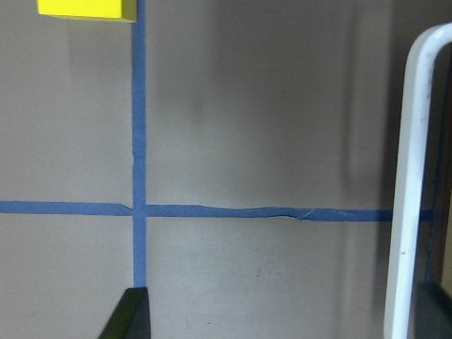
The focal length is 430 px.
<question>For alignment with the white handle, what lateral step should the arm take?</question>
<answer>right by 64 millimeters</answer>
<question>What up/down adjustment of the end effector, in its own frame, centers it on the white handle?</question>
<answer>up by 95 millimeters</answer>
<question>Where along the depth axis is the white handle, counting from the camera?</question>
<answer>176 millimeters</answer>
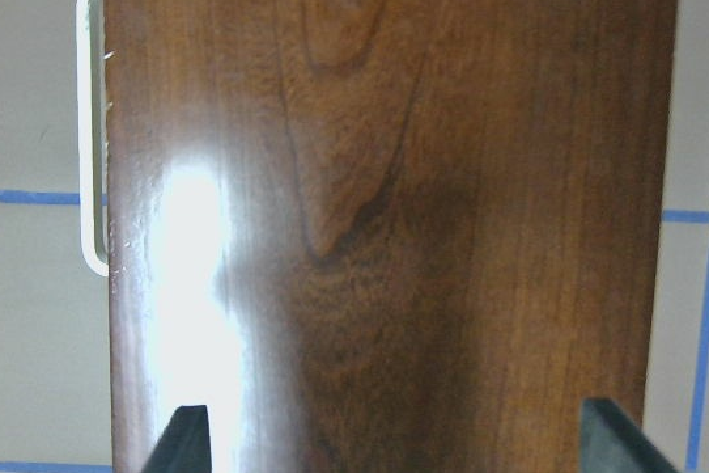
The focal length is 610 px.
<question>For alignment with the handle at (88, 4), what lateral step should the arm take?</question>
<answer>left by 150 millimeters</answer>
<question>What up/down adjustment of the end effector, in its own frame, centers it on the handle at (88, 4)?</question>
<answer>up by 141 millimeters</answer>
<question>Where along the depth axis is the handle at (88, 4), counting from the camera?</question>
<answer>324 millimeters</answer>
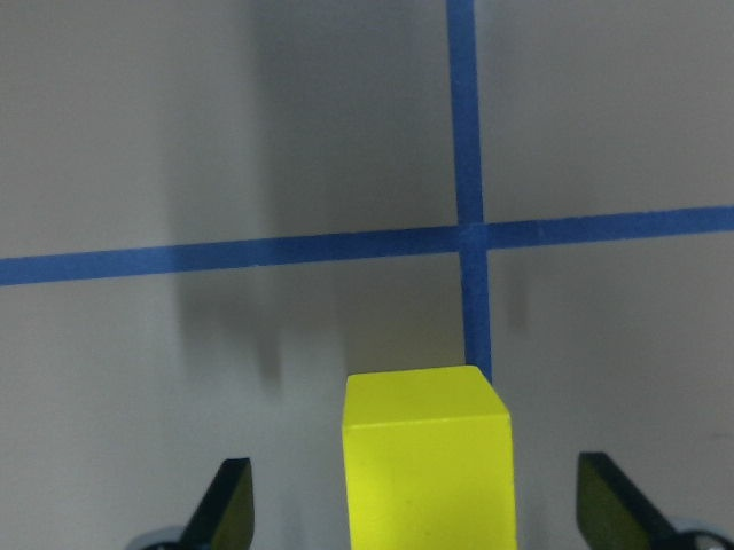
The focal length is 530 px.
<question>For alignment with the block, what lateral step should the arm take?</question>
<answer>right by 4 millimeters</answer>
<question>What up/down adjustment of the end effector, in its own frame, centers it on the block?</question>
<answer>up by 12 millimeters</answer>
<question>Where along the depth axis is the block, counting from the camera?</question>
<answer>155 millimeters</answer>
